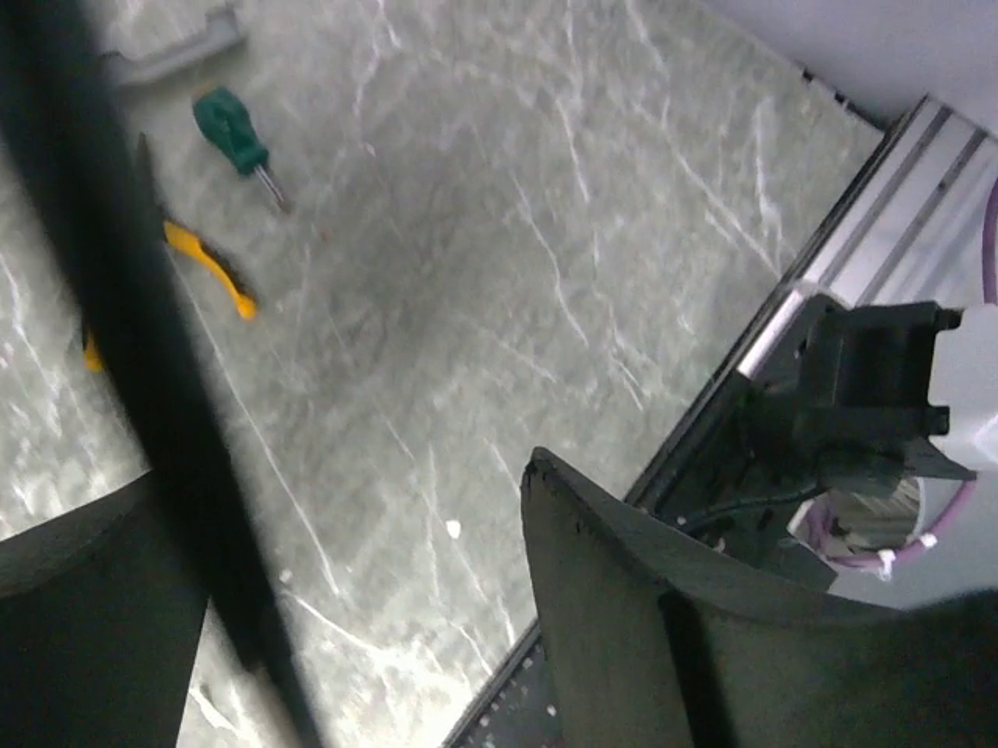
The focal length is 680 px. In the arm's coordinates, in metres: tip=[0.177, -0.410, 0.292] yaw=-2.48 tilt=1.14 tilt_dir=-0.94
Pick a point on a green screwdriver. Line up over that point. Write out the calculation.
Green screwdriver: at (223, 123)
Going straight down, the gripper lands at: (361, 517)
Gap right in the picture ≈ -0.099 m
Gap up in the picture ≈ 0.251 m
Picture right, in the arm's axes = (cos(yaw), sin(yaw)) = (cos(-2.48), sin(-2.48)) = (-0.789, -0.614)
Picture up, in the arm's axes = (-sin(yaw), cos(yaw)) = (0.614, -0.789)
Move = gap right × picture right + gap up × picture up = -0.099 × (-0.789, -0.614) + 0.251 × (0.614, -0.789) = (0.232, -0.137) m
New position = tip + move = (0.177, -0.410) + (0.232, -0.137) = (0.409, -0.547) m
Distance to move = √(0.232² + (-0.137)²) = 0.269 m
Already lined up (within 0.02 m)? 0.269 ≥ 0.02, so no
